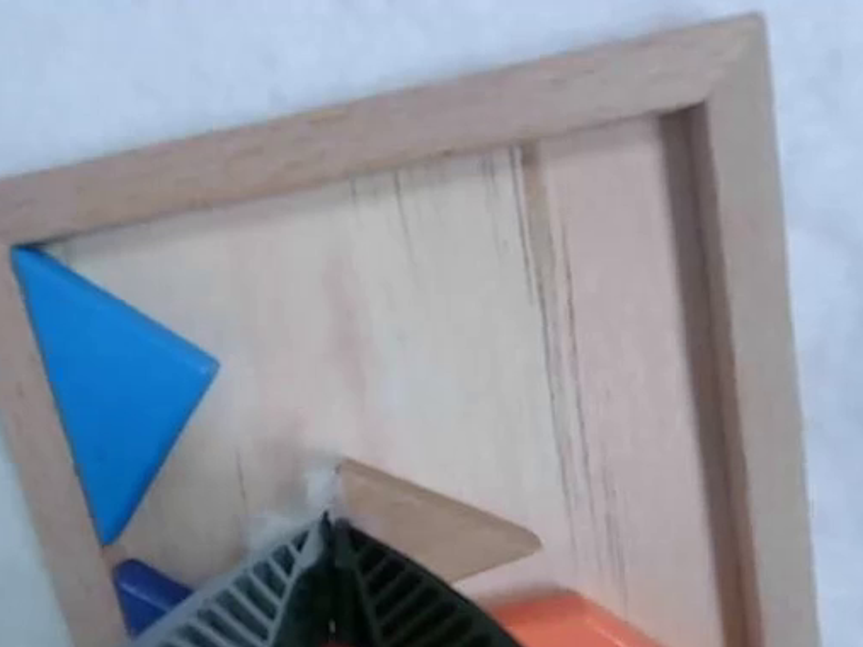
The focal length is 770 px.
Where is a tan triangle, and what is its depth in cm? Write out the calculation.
Location: (429, 518)
Endpoints: (339, 496), (509, 563)
Apparent size = √((509 − 339)² + (563 − 496)²) = 183 px
Actual size ≈ 2.8 cm
Depth = focal length × actual size / apparent size = 770 × 2.8 / 183 = 11.8 cm
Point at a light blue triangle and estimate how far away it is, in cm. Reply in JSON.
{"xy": [104, 383], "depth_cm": 11.0}
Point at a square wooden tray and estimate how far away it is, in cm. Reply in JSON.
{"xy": [344, 130], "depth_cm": 10.1}
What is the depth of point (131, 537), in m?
0.120
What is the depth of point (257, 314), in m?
0.111
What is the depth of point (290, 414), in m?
0.115
